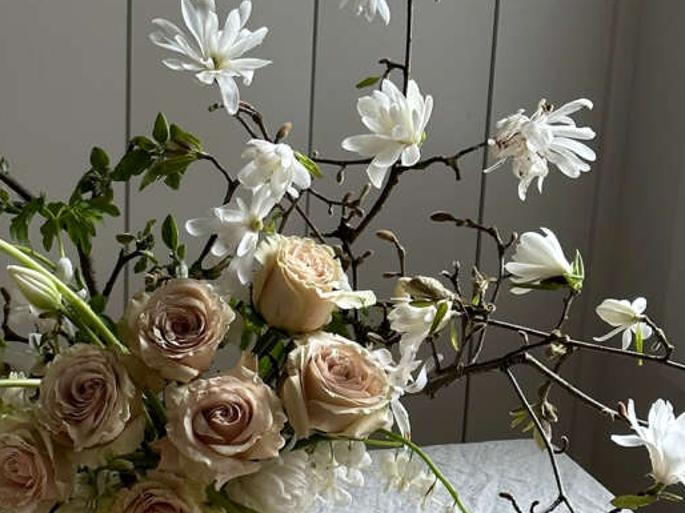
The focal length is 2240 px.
More than 0.16 m wide: is that true of the cream rose located at (221, 427)? (yes/no)
no
From where this photo was taken, how far away is the cream rose located at (221, 427), in m? Reply in plain English.
I'd estimate 1.43 m.
Give an estimate of the distance between the cream rose located at (221, 427) and the star magnolia flower located at (213, 47). Give it in m. Reply in plain English.
Roughly 0.27 m in a straight line.
please estimate depth for the star magnolia flower located at (213, 47)
Give it in m. Reply in plain English.
Estimated at 1.52 m.
